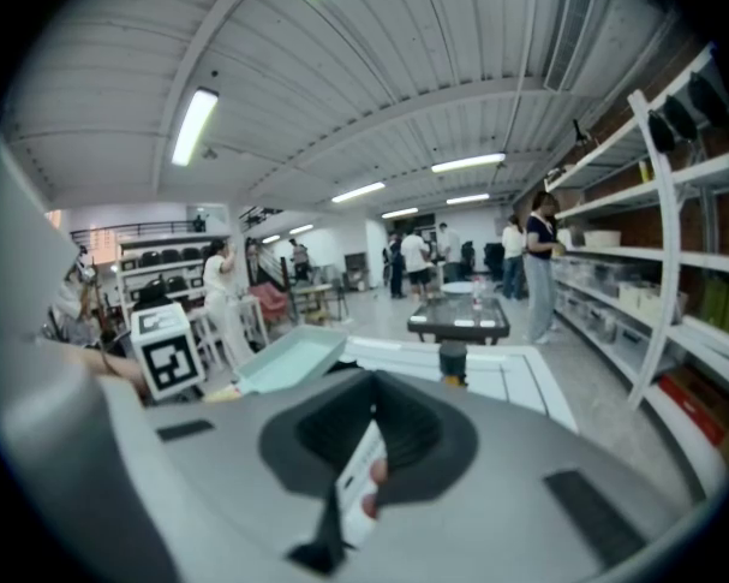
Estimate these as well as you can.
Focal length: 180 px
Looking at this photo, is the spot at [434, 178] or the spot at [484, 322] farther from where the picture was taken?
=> The spot at [434, 178], I'd say.
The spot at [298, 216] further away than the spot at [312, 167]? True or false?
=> True.
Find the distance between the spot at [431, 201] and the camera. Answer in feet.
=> 16.5 ft.
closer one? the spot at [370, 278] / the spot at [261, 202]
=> Going with the spot at [261, 202].
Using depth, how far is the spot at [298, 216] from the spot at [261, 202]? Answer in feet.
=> About 5.8 ft, straight-line.
